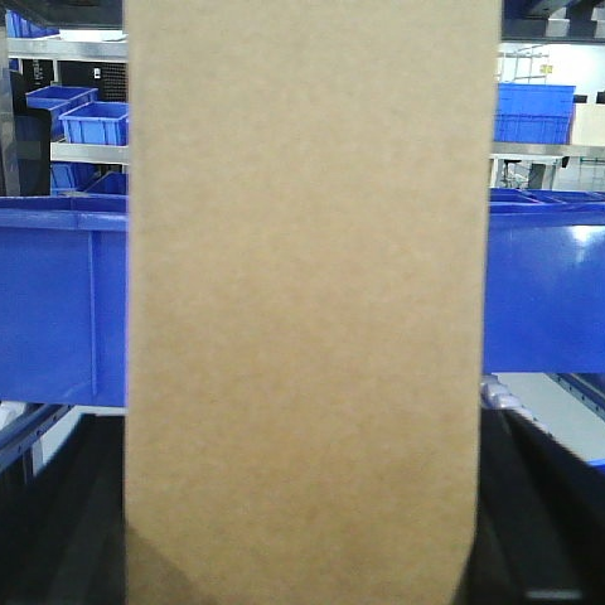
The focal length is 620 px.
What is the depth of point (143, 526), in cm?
8.6
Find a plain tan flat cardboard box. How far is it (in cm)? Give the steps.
Pixel: (309, 289)
Edges: (129, 302), (483, 302)
Apparent size = 483 - 129 = 354 px
Real size ≈ 4.8 cm
Depth = focal length × real size / apparent size = 620 × 4.8 / 354 = 8.4 cm
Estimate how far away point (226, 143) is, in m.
0.082
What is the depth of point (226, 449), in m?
0.085
